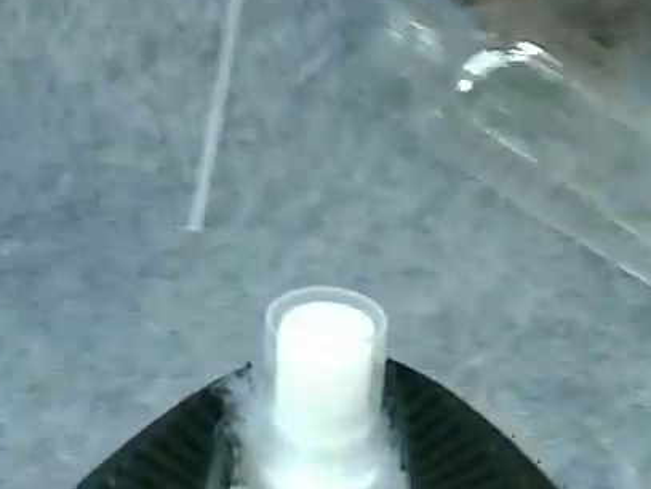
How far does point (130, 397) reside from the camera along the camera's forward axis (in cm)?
22.5

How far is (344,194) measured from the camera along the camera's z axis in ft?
0.688

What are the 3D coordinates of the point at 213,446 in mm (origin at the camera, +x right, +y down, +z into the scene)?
(-18, 32, 111)

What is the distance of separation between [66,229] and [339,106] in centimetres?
9.1

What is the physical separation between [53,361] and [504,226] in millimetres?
145

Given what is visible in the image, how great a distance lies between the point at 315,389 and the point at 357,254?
0.319ft

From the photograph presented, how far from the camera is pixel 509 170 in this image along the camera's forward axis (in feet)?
0.671

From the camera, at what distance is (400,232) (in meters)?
0.210

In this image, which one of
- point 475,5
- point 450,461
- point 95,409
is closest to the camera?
point 450,461

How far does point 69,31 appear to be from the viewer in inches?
8.28

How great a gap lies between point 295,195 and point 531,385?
89 mm

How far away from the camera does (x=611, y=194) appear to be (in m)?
0.203

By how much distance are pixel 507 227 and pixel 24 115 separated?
14.5 cm

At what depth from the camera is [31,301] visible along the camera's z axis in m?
0.224

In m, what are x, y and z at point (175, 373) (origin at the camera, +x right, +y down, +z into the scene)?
(-0.047, 0.040, 0.223)

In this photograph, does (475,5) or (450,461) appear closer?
(450,461)

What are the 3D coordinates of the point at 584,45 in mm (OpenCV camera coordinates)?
(69, -53, 198)

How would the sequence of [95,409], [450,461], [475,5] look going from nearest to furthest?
[450,461] → [475,5] → [95,409]

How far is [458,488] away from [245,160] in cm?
13.4

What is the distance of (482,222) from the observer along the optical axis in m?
0.207

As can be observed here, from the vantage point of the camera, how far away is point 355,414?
0.119 meters

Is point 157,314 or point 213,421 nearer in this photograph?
point 213,421
